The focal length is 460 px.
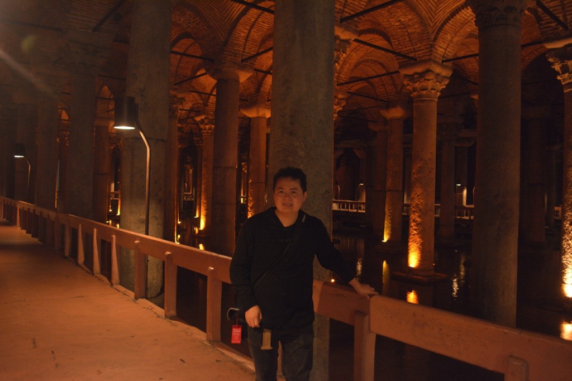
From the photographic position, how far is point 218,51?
40.1ft

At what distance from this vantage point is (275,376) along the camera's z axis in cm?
261

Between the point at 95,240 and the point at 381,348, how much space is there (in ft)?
14.8

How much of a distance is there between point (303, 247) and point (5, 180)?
20.9 metres

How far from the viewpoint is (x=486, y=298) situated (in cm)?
664

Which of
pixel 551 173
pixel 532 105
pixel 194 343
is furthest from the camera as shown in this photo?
pixel 551 173

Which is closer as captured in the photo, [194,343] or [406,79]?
[194,343]

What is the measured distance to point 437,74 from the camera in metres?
11.2

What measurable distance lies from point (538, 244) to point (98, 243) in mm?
15400

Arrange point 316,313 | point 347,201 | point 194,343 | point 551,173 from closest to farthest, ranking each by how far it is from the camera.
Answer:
point 316,313
point 194,343
point 551,173
point 347,201

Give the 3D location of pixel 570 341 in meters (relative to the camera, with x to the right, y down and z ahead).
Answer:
(1.11, 0.59, 1.81)

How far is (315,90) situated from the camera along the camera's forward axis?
127 inches

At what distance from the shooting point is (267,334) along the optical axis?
2436 millimetres

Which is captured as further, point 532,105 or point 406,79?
point 532,105

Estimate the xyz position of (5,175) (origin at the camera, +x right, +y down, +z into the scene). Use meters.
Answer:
(-12.03, -0.63, 19.88)

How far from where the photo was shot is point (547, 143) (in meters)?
20.5

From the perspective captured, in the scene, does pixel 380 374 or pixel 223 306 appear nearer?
pixel 380 374

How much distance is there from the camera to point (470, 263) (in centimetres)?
1334

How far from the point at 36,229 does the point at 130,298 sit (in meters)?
8.06

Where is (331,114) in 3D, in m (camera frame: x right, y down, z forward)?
(0.33, -0.55, 3.40)

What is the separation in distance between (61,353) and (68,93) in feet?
56.9

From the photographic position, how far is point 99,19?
10289 mm

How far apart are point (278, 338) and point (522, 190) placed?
18.6m
